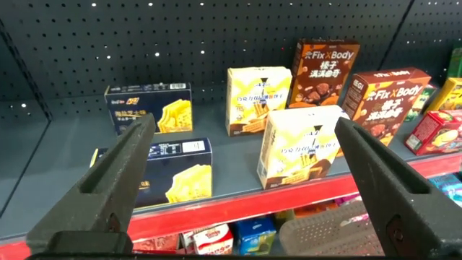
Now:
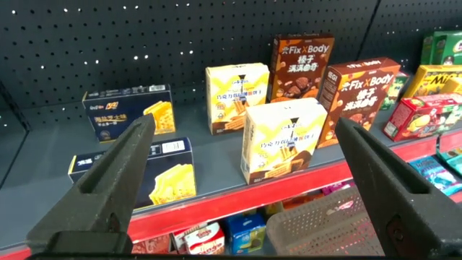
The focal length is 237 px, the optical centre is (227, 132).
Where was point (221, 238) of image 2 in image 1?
[230, 240]
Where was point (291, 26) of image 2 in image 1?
[316, 30]
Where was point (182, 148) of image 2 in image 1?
[203, 148]
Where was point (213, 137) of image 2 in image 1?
[230, 139]
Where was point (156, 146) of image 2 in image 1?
[176, 144]
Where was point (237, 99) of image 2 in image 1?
[257, 102]
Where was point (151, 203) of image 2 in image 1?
[166, 201]
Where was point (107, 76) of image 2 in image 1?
[129, 72]
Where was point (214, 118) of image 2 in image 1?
[232, 120]
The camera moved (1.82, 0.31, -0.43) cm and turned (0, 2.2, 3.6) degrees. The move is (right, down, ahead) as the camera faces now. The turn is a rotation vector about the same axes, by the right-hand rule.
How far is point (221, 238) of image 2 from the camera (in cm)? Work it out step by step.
In image 1: (230, 240)
Lens distortion: small
Without the rotation = (230, 240) rotated by (0, -2.2, -3.6) degrees = (228, 240)
Shift in x = 228 - 221 = 7 px, too small to triangulate
Depth ~ 73.0 cm
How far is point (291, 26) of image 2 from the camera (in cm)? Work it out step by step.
In image 1: (316, 30)
Lens distortion: small
Without the rotation = (316, 30) rotated by (0, -2.2, -3.6) degrees = (299, 26)
Shift in x = 299 - 291 = 8 px, too small to triangulate
Depth ~ 60.0 cm
